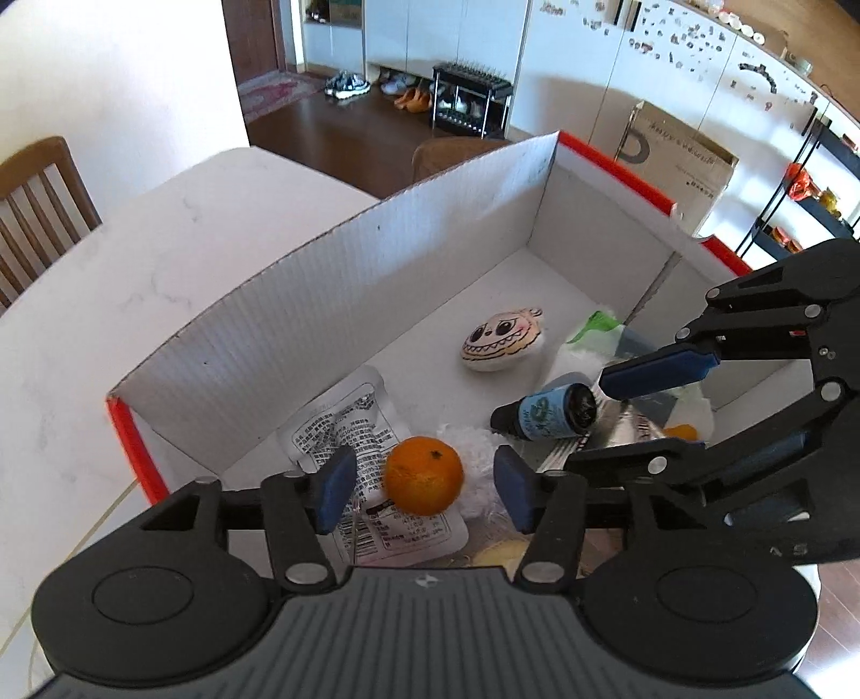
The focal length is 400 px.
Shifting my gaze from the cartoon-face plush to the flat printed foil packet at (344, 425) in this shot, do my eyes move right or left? Left.
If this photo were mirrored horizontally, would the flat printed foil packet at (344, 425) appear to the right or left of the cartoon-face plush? Right.
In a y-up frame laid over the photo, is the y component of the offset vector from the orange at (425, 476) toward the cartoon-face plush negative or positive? Positive.
